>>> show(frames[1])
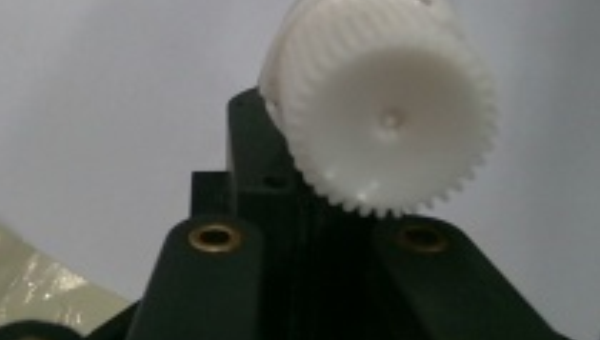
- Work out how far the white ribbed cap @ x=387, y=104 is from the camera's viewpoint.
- 7.4 cm
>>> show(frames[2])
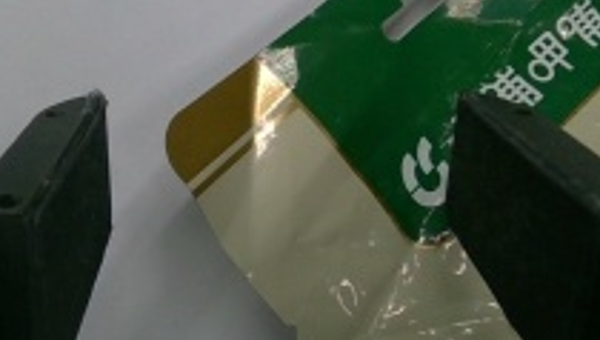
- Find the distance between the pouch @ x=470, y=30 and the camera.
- 13.1 cm
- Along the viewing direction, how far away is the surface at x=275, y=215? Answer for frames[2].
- 10.8 cm
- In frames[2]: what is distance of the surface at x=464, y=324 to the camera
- 11.6 cm
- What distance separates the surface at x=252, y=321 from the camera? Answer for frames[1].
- 6.3 cm
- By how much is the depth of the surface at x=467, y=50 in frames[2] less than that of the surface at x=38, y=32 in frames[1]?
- 11.1 cm
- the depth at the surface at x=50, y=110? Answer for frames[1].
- 22.6 cm
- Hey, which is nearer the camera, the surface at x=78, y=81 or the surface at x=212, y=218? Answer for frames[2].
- the surface at x=212, y=218
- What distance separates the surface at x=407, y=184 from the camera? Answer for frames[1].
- 7.8 cm
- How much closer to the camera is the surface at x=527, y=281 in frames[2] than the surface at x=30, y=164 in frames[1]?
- 13.2 cm
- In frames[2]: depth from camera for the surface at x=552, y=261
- 7.8 cm
